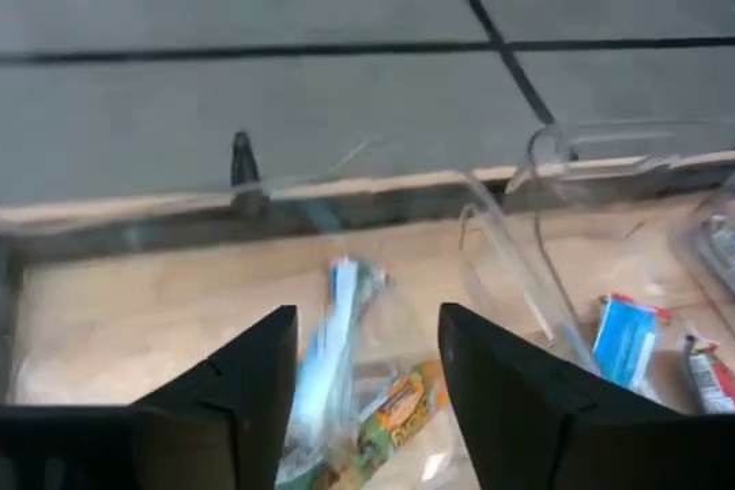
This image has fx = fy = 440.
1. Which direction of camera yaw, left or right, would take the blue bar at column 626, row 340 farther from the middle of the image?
left
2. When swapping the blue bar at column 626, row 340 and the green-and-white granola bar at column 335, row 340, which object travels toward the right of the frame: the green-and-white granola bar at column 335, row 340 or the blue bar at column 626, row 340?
the green-and-white granola bar
